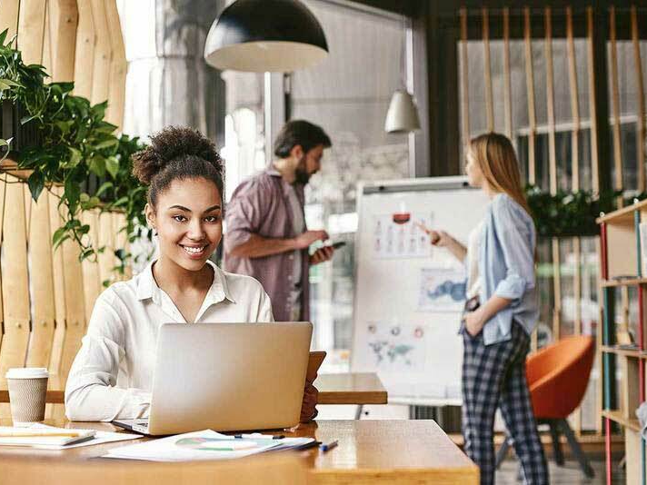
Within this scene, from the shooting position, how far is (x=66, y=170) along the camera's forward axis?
109 inches

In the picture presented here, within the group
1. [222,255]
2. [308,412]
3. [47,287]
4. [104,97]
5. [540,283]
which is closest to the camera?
[308,412]

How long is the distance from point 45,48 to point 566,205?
11.3ft

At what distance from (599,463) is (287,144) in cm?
301

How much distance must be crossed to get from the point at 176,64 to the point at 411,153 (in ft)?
6.93

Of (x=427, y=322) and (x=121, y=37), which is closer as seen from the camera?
(x=121, y=37)

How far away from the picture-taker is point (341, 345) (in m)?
6.51

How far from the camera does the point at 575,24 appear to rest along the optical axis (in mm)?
6650

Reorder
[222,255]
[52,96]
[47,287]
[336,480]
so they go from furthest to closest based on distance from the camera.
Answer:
[222,255] > [47,287] > [52,96] > [336,480]

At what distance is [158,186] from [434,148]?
460 cm

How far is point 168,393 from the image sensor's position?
1562 millimetres

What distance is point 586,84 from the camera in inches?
261

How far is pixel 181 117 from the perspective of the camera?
207 inches

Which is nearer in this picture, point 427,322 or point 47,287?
point 47,287

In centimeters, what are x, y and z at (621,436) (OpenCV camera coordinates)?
(208, 136, 629)

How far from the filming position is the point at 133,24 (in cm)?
522

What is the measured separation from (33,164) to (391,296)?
348 cm

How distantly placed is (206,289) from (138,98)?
10.6 feet

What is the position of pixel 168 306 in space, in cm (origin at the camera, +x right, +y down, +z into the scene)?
(-38, 16, 219)

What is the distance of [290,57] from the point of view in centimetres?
401

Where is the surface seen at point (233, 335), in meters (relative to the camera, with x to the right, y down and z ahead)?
(-0.16, 0.16, 1.56)

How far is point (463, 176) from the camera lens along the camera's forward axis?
572 cm
